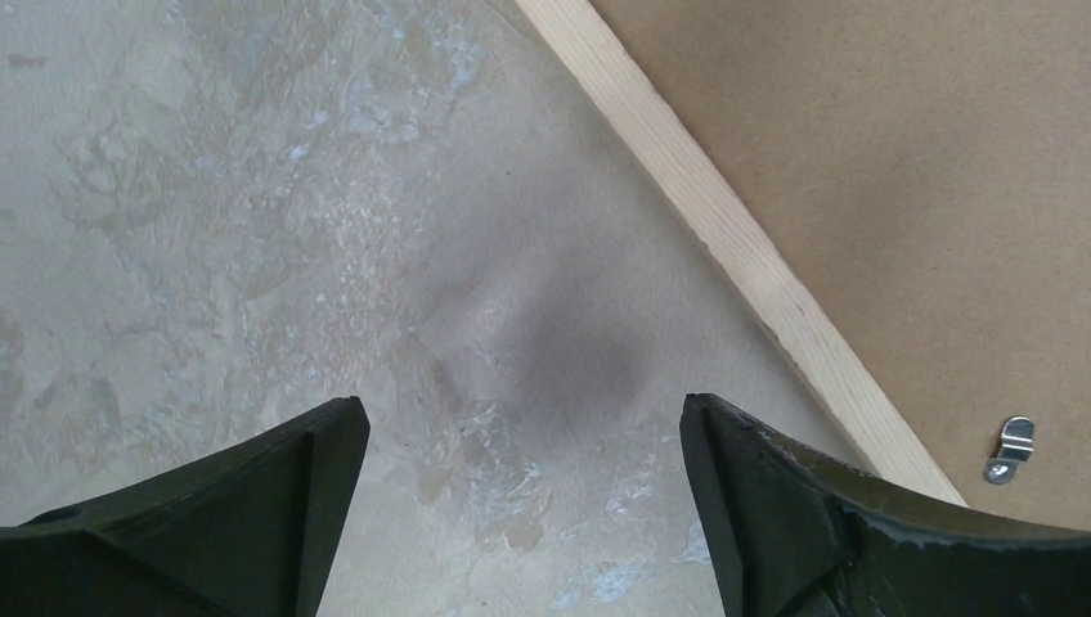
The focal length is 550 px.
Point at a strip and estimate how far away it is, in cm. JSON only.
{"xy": [755, 277], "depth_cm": 15.7}
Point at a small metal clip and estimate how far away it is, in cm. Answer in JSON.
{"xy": [1017, 433], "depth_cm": 16.2}
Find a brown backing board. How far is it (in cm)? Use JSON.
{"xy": [884, 116], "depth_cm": 14.1}
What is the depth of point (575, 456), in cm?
18.5
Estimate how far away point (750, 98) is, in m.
0.15
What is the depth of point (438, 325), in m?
0.18
